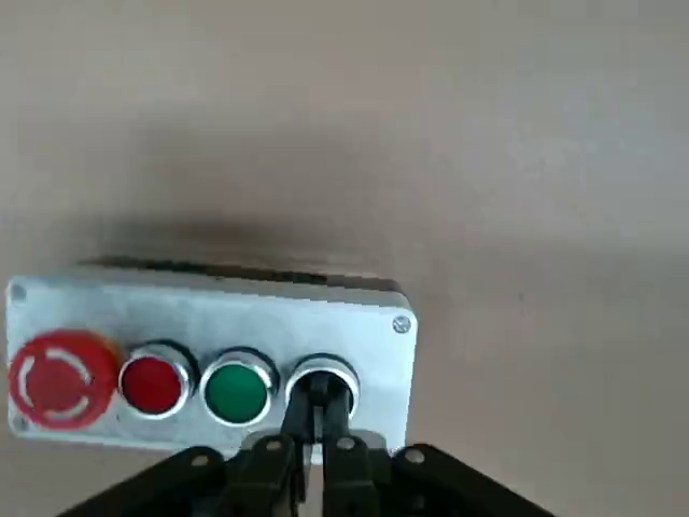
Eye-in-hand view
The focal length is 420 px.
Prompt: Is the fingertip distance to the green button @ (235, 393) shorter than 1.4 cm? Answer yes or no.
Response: no

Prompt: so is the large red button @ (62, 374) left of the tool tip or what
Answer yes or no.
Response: yes

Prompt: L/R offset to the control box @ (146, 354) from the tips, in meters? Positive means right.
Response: -0.066

